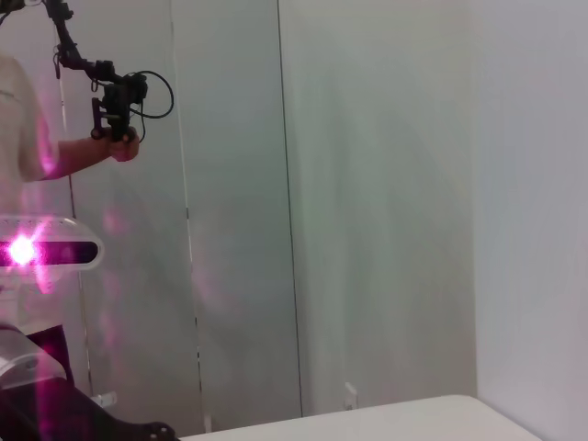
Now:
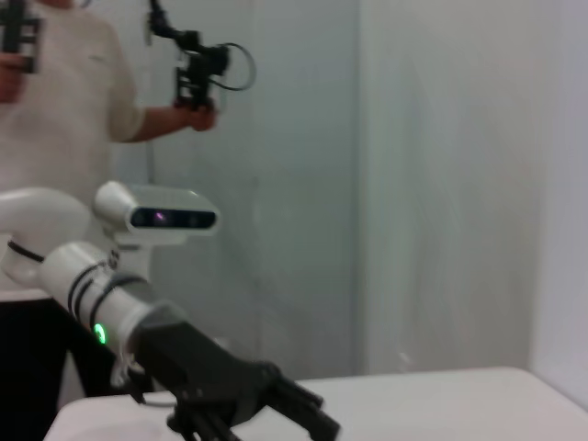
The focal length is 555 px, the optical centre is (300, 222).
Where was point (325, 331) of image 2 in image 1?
[270, 361]
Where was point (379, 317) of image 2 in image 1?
[324, 342]
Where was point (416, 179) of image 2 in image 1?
[349, 198]
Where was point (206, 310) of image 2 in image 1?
[142, 352]
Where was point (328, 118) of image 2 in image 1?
[258, 142]
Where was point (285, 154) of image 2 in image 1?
[216, 182]
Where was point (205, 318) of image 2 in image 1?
[141, 359]
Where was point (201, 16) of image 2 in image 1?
[119, 45]
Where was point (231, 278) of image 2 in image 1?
[168, 315]
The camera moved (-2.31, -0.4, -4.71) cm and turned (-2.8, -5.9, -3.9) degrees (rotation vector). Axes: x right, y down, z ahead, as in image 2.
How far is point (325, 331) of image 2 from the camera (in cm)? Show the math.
Match in image 1: (270, 361)
Lens distortion: small
With the camera's turn undone = (270, 361) rotated by (2.8, 5.9, 3.9) degrees = (319, 332)
Parallax in x = 319 - 325 = -6 px, too small to triangulate
Depth by eye ≈ 210.4 cm
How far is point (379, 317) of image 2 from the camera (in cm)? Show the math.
Match in image 1: (324, 342)
Lens distortion: small
With the camera's turn undone = (324, 342) rotated by (2.8, 5.9, 3.9) degrees = (374, 318)
Parallax in x = 374 - 379 = -5 px, too small to triangulate
Depth by eye ≈ 183.1 cm
